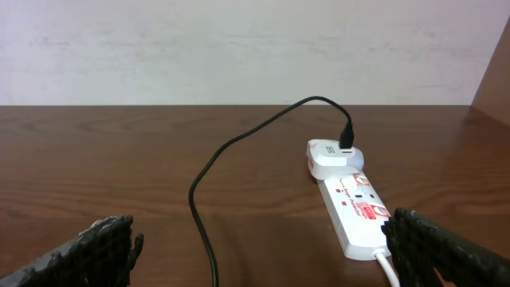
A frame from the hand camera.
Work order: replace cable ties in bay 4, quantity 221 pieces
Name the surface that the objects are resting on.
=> a brown wooden tabletop
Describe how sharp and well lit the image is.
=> The image is fairly clear and evenly lit, though a little soft.
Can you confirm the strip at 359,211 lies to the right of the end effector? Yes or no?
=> Yes.
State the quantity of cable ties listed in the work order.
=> The work order lists 221 pieces.
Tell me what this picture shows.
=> A white power strip with red markings lies on a brown wooden table with a black cable plugged into its far end, in front of a pale wall, with dark gripper fingers at the lower edges.
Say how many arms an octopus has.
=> An octopus has eight arms.
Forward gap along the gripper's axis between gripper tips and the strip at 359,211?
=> 16.5cm.
